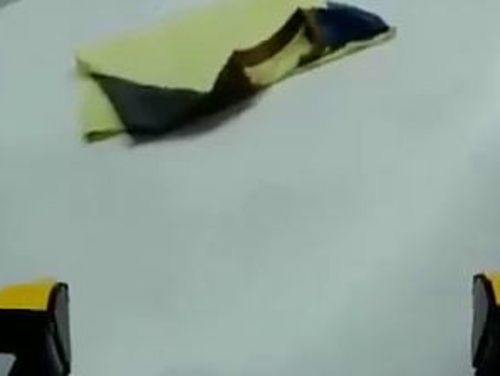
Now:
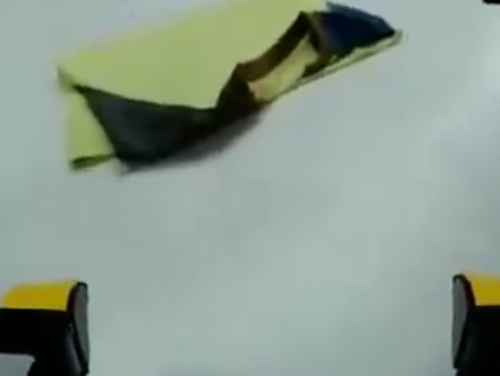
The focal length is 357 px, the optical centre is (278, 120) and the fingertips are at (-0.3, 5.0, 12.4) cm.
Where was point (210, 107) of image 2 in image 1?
[209, 90]
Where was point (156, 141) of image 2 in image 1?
[162, 118]
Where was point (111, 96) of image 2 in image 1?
[123, 82]
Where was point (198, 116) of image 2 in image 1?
[199, 96]
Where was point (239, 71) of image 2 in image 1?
[235, 57]
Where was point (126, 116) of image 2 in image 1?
[136, 98]
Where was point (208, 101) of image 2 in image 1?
[208, 84]
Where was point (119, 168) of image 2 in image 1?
[128, 141]
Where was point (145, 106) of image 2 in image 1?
[153, 90]
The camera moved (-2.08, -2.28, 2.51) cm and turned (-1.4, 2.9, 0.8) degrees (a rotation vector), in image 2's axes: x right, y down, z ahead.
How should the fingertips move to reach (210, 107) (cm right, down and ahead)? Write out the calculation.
Match in image 1: (209, 90)
Lens distortion: small
Corrected for the turn = (209, 90) rotated by (1.4, -2.9, -0.8) degrees = (189, 82)
Shift in y = 82 - 107 = -25 px
Pixels from centre = 82 - 120 = -38 px
Depth = (focal length × move down - pixels from centre × move ahead) / shift = (357 × (-2.28) - (-38) × 2.51) / (-25) = (-813.96 - (-95.38)) / (-25) = -718.58 / (-25) = 28.7 cm
Right of the camera = (x - centre x) × depth / focal length = (210 - 278) × 28.7 / 357 = -5.5 cm
Down from the camera = (y - centre y) × depth / focal length = (107 - 120) × 28.7 / 357 = -1.0 cm
From the fingertips = (right, down, depth) - fingertips = (-5.5, -1.0, 28.7) - (-0.3, 5.0, 12.4) = (-5.2, -6.0, 16.3) cm
Is that point where the fingertips would close? no
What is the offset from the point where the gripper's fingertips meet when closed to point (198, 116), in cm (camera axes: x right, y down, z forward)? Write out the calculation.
Match in image 1: (199, 96)
Lens distortion: small
Corrected for the turn = (199, 96) rotated by (1.4, -2.9, -0.8) degrees = (179, 88)
Shift in y = 88 - 116 = -28 px
Pixels from centre = 88 - 120 = -32 px
Depth = (focal length × move down - pixels from centre × move ahead) / shift = (357 × (-2.28) - (-32) × 2.51) / (-28) = (-813.96 - (-80.32)) / (-28) = -733.64 / (-28) = 26.2 cm
Right of the camera = (x - centre x) × depth / focal length = (198 - 278) × 26.2 / 357 = -5.9 cm
Down from the camera = (y - centre y) × depth / focal length = (116 - 120) × 26.2 / 357 = -0.3 cm
From the fingertips = (right, down, depth) - fingertips = (-5.9, -0.3, 26.2) - (-0.3, 5.0, 12.4) = (-5.6, -5.3, 13.8) cm
Is that point where the fingertips would close? no
